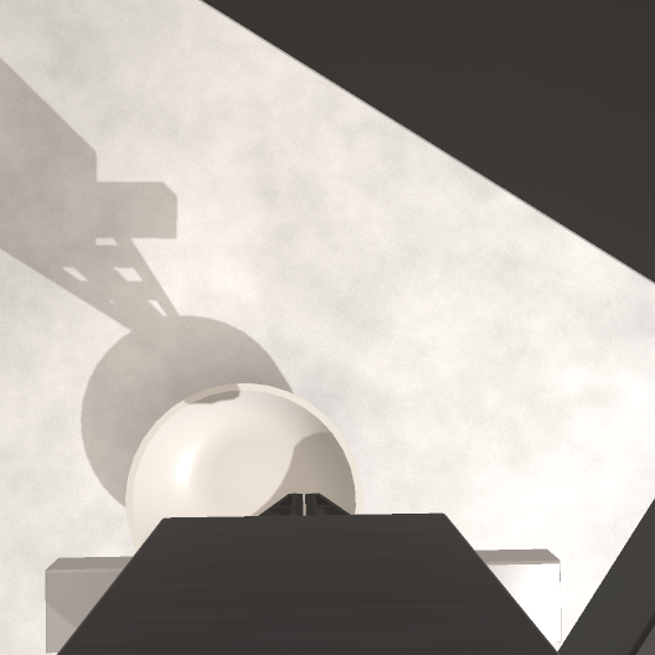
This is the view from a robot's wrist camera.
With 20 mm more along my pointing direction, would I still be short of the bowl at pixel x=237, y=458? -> Yes.
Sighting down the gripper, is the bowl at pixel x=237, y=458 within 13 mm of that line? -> No.
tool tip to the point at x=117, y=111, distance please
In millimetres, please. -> Roughly 202 mm.
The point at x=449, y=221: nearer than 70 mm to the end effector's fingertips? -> No.
